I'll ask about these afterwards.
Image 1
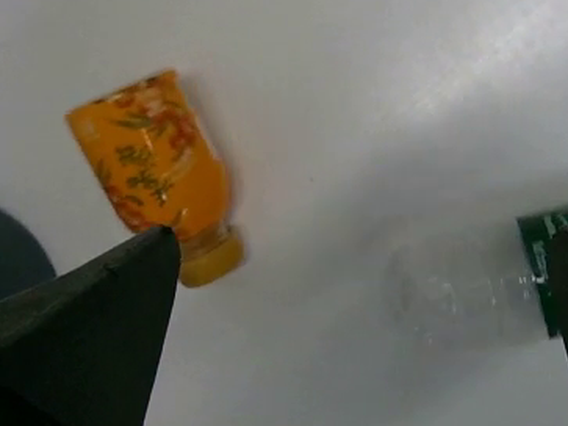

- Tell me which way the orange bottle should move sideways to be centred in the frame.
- Right
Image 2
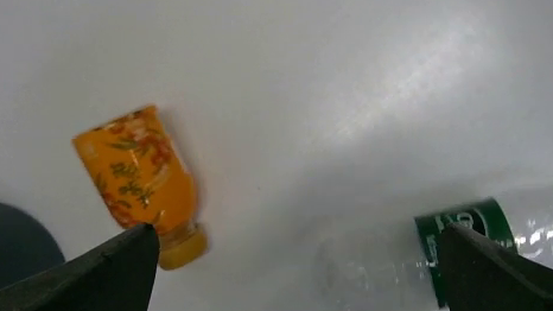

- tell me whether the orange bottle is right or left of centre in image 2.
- Left
